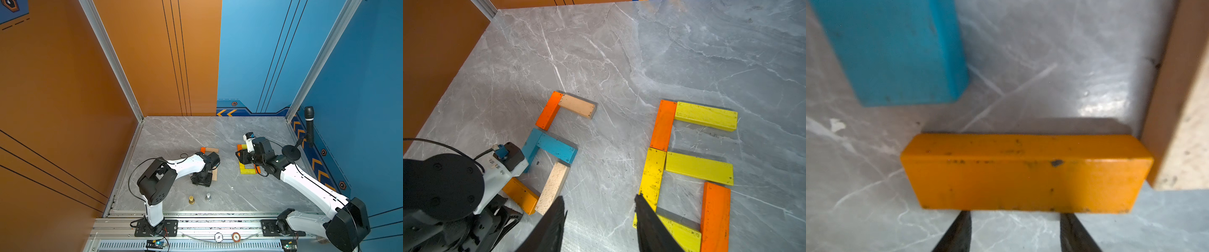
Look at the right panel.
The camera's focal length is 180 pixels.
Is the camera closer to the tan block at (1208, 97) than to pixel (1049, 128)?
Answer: yes
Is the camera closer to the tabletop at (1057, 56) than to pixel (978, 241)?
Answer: yes
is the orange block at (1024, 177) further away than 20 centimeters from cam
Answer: no
